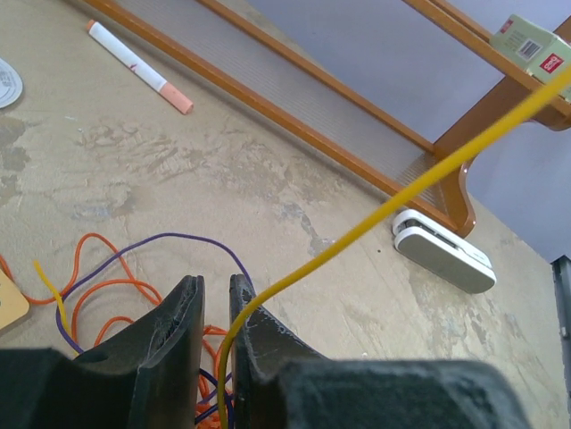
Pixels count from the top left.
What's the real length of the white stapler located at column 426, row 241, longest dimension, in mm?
108 millimetres.
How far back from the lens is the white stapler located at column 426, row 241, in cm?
I'd say 34.3 centimetres.
